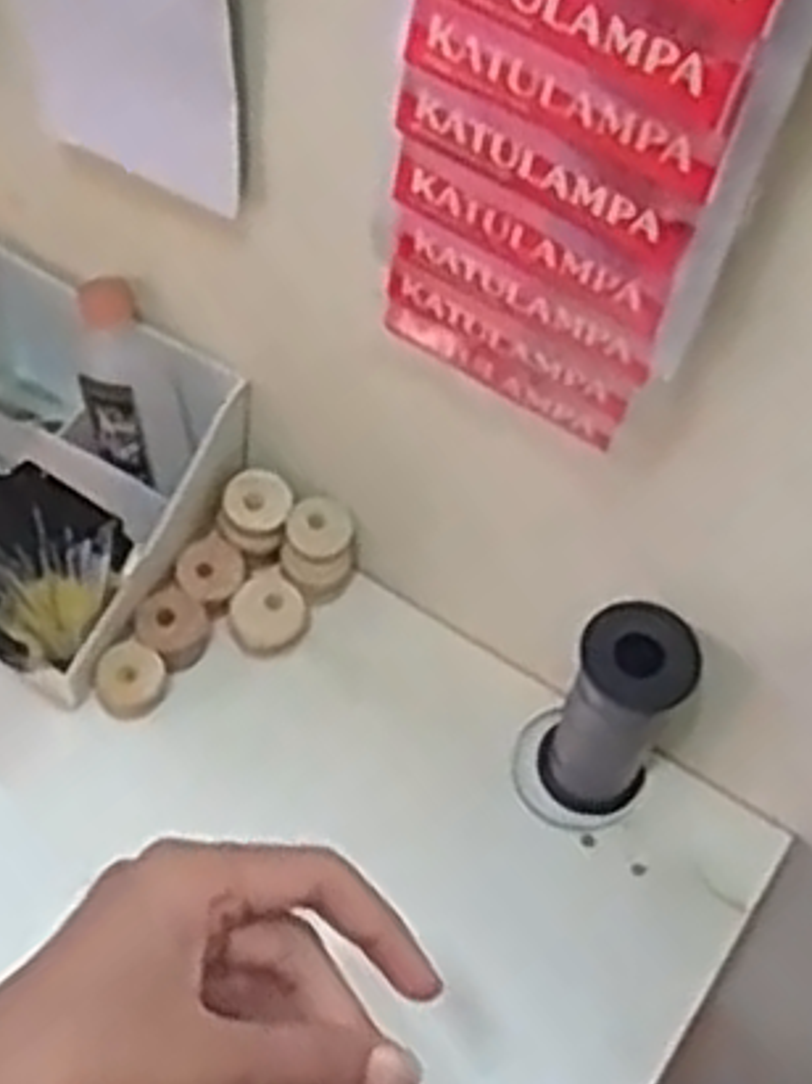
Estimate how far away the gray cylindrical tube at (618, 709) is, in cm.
73.0
